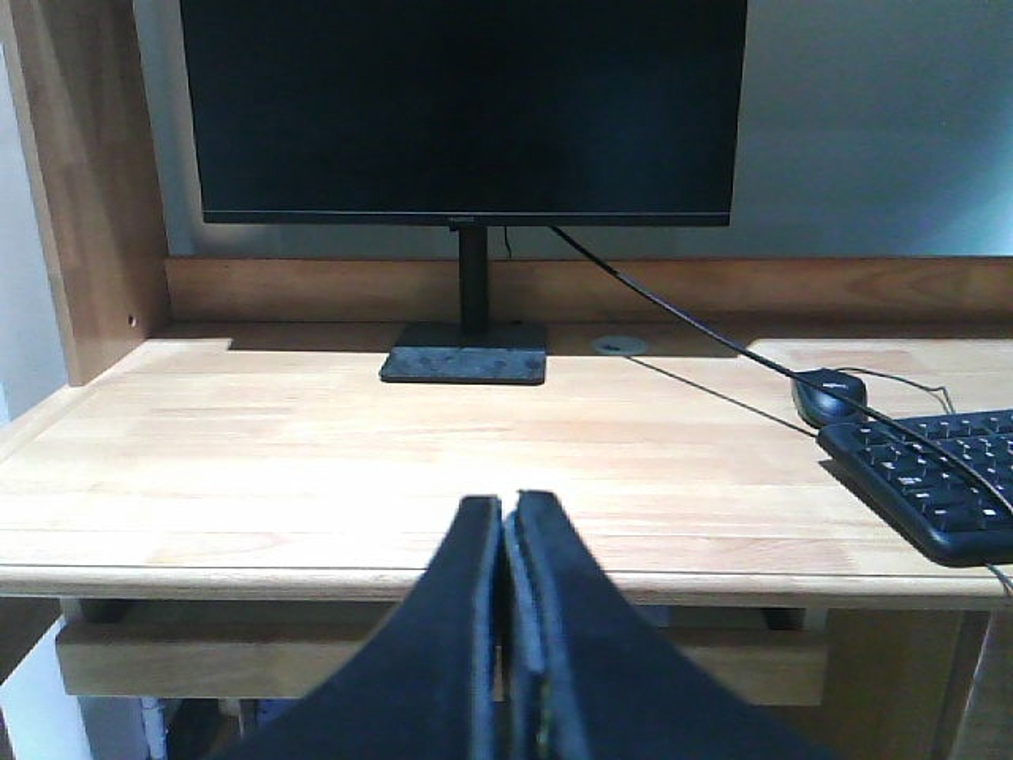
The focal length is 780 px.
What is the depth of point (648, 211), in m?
0.809
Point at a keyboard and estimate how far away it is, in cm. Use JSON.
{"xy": [934, 477], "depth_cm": 56.2}
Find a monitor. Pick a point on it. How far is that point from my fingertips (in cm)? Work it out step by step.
Where the fingertips would meet: pixel (510, 549), depth ≈ 12.0 cm
Monitor: pixel (462, 111), depth ≈ 79.1 cm
Forward = object depth − fingertip depth = 79.1 − 12.0 = 67.1 cm
Right of the fingertips ≈ -4.7 cm
Down from the fingertips ≈ -27.3 cm
Distance = √(forward² + right² + down²) = √(67.1² + (-4.7)² + (-27.3)²) = 72.6 cm
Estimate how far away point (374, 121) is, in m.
0.796
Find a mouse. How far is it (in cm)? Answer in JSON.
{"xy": [825, 401], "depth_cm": 70.3}
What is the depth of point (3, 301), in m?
0.776
